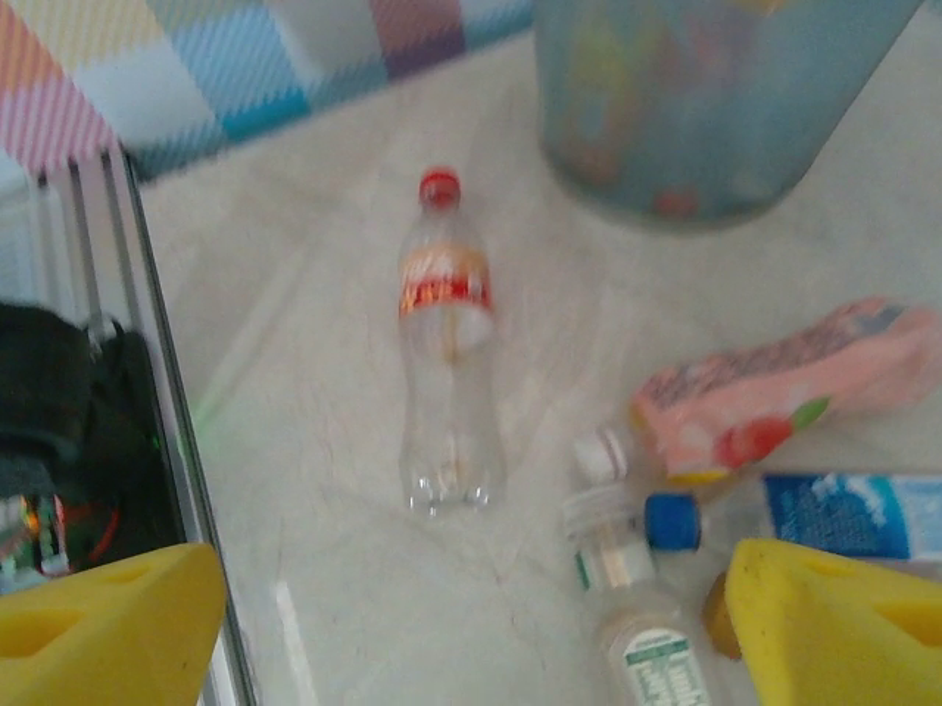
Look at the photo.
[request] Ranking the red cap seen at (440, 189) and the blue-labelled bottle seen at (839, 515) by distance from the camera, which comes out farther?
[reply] The red cap.
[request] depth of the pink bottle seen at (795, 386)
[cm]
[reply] 30.1 cm.
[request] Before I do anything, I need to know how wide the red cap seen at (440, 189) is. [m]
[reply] 0.029 m.
